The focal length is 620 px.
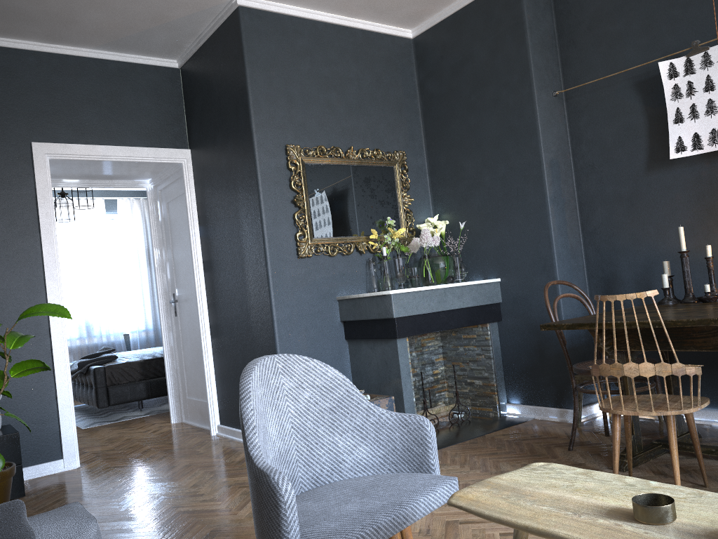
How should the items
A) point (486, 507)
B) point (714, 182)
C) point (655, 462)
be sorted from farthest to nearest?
1. point (714, 182)
2. point (655, 462)
3. point (486, 507)

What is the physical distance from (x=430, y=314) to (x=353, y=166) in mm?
1240

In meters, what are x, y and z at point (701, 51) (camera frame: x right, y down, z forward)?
(1.87, -1.24, 3.39)

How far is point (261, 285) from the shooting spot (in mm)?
4134

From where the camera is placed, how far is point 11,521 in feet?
3.45

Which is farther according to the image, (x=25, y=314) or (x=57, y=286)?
(x=57, y=286)

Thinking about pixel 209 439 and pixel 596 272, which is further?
pixel 209 439

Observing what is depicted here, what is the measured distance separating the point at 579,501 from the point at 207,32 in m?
4.28

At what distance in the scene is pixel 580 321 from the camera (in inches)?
113

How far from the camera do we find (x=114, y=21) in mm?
4222

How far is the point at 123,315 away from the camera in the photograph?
940cm

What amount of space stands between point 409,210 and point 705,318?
2.64 m

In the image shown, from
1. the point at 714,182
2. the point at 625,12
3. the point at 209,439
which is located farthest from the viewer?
the point at 209,439

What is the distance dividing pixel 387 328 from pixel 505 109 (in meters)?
1.72

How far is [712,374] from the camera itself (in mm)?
3565

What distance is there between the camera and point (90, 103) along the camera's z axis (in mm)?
4597

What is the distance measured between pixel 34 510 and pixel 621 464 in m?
3.06

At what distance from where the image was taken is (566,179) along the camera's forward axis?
164 inches

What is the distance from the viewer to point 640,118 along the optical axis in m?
3.80

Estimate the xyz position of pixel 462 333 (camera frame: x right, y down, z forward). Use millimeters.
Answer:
(766, 396, 4604)

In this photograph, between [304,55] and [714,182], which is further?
[304,55]

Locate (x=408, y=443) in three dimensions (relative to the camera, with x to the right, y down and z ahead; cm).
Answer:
(15, 50, 191)

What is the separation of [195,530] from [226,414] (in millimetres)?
2018
